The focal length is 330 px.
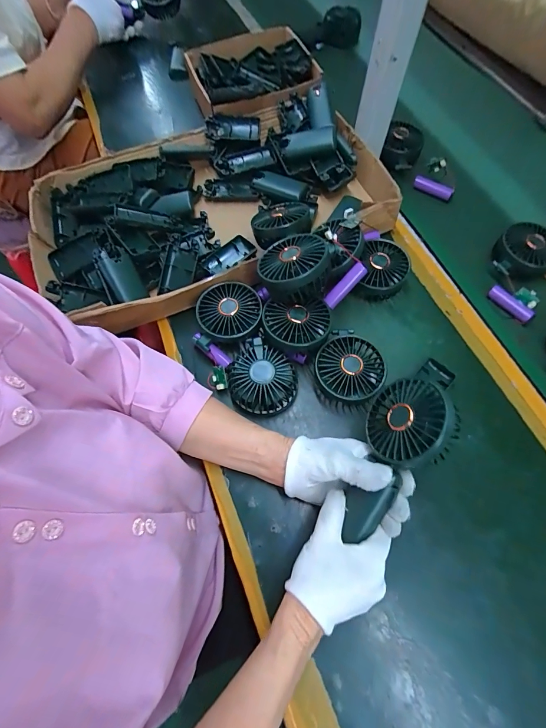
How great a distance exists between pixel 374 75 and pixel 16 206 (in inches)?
33.04

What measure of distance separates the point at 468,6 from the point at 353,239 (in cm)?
80.0

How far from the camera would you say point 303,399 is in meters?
0.44

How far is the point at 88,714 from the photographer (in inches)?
7.57

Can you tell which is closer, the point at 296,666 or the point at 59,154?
the point at 296,666

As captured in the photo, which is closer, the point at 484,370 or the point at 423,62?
the point at 484,370

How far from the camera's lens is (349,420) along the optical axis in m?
0.42

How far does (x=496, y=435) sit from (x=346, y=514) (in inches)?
9.09

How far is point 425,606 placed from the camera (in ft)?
1.11

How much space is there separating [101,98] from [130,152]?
23.9 centimetres

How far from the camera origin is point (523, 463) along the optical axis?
0.40 metres

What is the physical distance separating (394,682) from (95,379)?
1.347 feet

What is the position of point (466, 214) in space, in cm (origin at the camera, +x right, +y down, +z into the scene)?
(37.5, -28.7, 64.2)

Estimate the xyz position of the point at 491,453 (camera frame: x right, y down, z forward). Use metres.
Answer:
(0.270, 0.111, 0.401)

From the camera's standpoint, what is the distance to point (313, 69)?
588 mm

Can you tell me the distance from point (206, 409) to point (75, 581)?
191 millimetres

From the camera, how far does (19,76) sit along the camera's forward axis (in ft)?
1.96

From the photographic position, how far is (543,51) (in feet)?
2.22

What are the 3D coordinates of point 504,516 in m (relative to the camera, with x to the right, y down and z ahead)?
(0.267, 0.176, 0.372)

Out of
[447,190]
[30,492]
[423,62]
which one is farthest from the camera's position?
[423,62]

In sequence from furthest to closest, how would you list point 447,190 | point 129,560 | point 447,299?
point 447,190 > point 447,299 > point 129,560

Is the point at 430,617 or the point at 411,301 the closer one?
the point at 430,617

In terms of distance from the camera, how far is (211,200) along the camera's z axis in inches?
22.42
